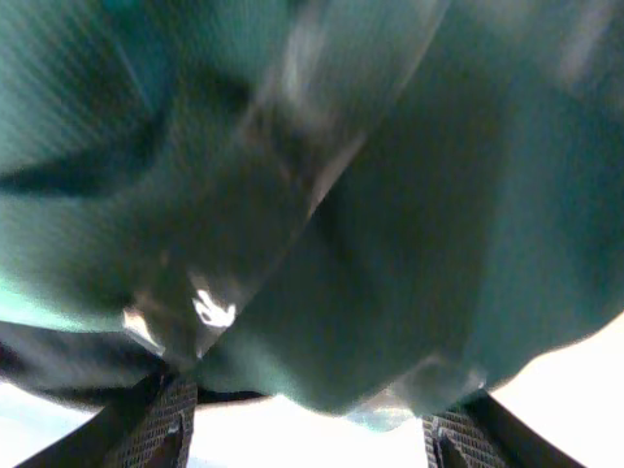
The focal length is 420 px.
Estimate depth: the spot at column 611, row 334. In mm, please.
209
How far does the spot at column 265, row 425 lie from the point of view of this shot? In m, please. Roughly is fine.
0.27
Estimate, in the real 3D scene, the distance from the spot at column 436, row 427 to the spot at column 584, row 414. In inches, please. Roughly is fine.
8
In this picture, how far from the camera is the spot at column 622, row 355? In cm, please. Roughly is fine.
21
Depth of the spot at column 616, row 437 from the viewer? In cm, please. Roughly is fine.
24
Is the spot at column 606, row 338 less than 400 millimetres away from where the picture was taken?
Yes
